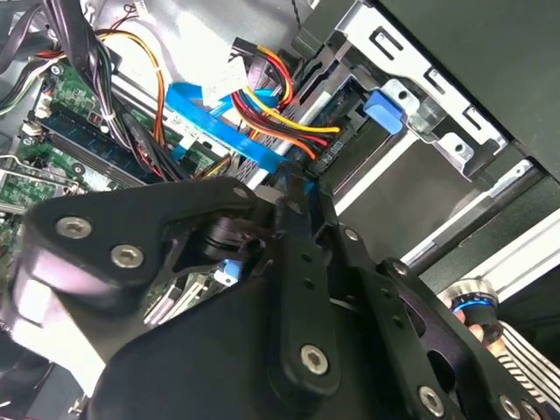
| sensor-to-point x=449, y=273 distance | 16.5 centimetres |
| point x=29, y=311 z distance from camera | 7.1 centimetres |
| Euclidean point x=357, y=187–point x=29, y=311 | 13.1 centimetres |
